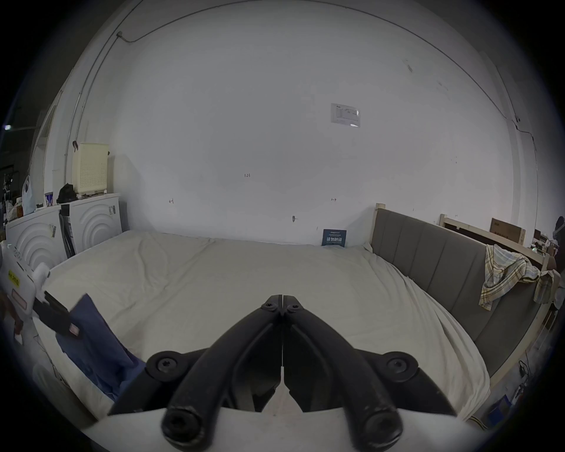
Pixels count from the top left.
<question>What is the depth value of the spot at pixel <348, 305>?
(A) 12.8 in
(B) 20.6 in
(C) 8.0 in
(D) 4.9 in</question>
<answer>B</answer>
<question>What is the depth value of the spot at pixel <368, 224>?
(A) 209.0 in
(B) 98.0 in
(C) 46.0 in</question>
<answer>C</answer>
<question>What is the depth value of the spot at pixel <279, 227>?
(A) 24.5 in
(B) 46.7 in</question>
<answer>B</answer>
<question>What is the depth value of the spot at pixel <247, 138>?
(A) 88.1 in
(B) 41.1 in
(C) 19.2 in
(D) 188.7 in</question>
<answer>B</answer>
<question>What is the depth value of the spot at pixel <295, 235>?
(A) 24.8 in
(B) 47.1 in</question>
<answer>B</answer>
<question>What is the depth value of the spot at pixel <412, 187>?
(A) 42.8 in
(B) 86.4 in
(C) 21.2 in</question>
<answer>A</answer>
